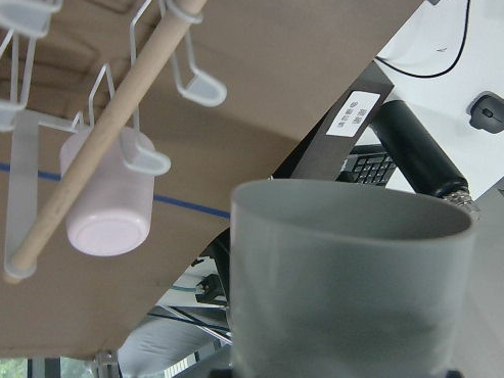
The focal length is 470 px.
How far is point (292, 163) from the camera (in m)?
0.694
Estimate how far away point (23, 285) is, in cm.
60.2
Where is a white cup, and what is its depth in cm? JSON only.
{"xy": [349, 273], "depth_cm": 9.7}
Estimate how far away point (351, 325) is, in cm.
9.9
